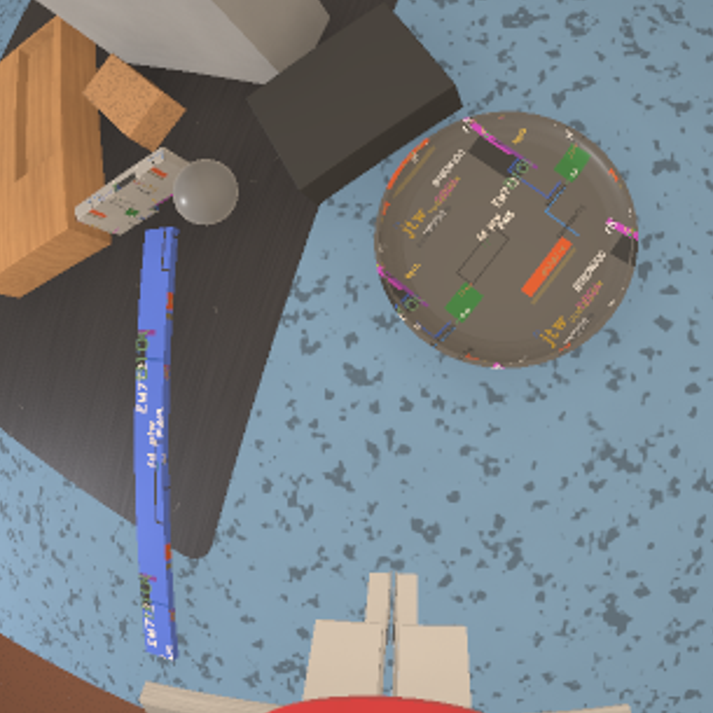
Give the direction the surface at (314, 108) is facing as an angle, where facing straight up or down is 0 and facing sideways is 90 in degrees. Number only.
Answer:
0
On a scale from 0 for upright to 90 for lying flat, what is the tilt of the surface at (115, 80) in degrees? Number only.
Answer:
90
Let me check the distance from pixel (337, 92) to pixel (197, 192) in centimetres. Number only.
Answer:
9.7
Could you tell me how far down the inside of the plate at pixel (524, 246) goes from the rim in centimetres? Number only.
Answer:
0.8
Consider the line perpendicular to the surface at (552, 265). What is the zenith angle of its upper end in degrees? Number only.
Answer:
0
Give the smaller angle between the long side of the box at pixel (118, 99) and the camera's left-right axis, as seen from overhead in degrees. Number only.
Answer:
41
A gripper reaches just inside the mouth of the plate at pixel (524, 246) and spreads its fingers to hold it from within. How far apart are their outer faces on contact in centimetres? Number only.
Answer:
13.2
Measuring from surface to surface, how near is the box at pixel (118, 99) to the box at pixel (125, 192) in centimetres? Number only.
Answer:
3.6
